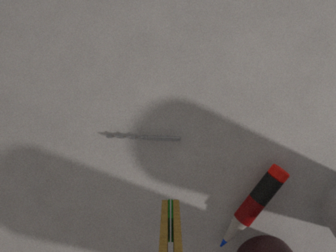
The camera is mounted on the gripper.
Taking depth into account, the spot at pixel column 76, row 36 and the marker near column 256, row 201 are 0.217 metres apart.
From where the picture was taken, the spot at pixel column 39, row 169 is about 0.271 metres away.
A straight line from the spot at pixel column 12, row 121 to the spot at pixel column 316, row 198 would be 0.298 metres long.
